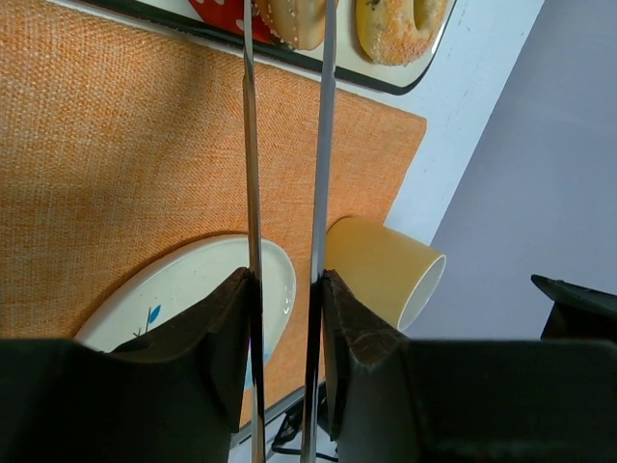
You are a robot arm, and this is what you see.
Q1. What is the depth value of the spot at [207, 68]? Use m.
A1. The camera is 0.180 m from the spot at [207, 68].

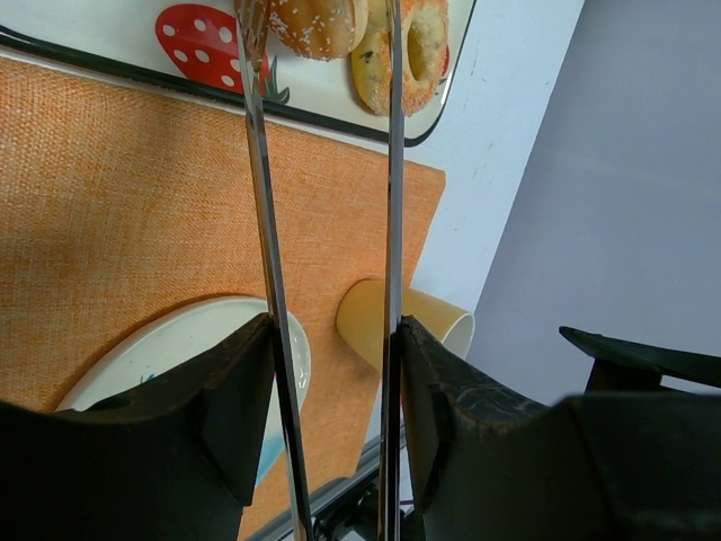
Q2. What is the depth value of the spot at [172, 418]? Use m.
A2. The camera is 0.067 m from the spot at [172, 418].

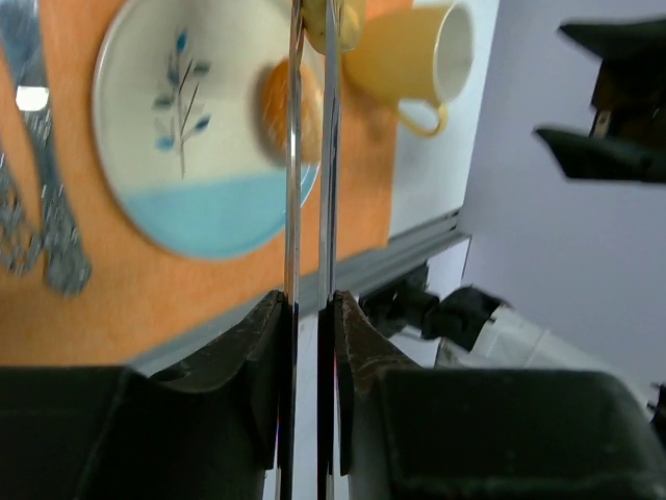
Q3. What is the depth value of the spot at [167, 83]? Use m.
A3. The camera is 0.261 m from the spot at [167, 83].

